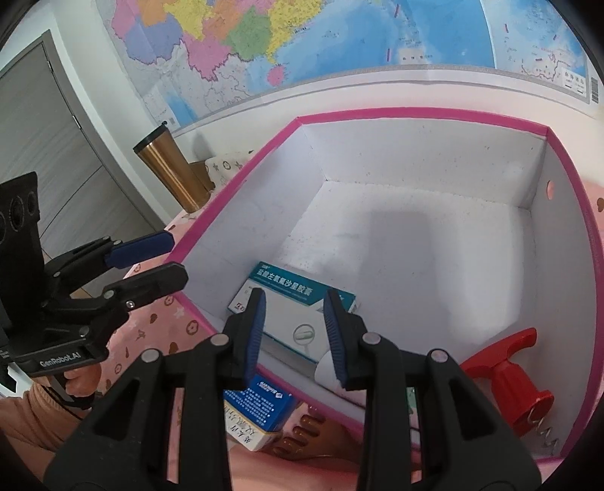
> Where along the depth axis is the spot at 275,119, counting from the camera, in cm? Number only.
33.5
> What depth does the camera see the spot at 124,177 at, in cm? Number only.
107.5
> How far is the spot at 135,159 from where the picture was taken, in cm? Number only.
96.6
> Of the spot at 327,106 and the spot at 205,124, is the latter farther from the camera?
yes
> Could you estimate how far the spot at 290,96 is from the camera, in cm? Number only.
28.6
> Please report the distance between the lens and the spot at 441,69. (Unit: cm) Number only.
14.9
> Could you work out the distance between the spot at 135,159 and the spot at 124,177, in cm? Number only.
20.7
> How far off is the spot at 275,119 from the spot at 205,124, in cm? Number only.
20.0
